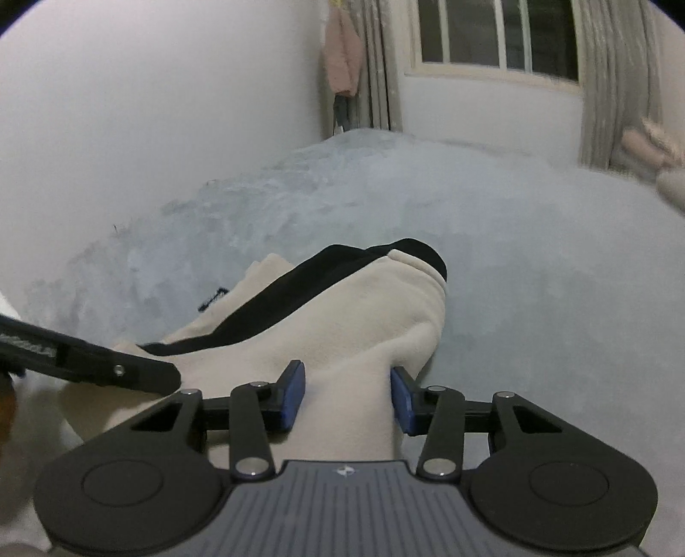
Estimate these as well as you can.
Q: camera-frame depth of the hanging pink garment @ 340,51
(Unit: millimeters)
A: 1732 mm.
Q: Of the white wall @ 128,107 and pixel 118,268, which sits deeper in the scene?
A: The white wall @ 128,107.
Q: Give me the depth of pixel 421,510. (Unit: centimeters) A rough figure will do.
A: 5 cm.
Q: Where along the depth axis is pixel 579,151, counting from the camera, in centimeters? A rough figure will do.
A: 174 cm.
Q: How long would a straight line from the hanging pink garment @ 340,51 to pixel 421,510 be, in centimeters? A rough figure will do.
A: 242 cm.
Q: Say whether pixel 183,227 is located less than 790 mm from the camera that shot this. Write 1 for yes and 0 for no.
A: 1
